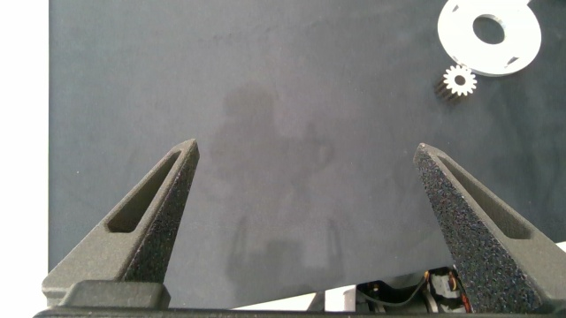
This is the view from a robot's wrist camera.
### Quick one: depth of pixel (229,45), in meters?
0.394 m

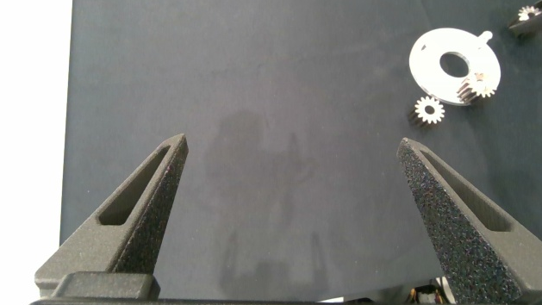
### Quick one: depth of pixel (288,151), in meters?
0.403 m

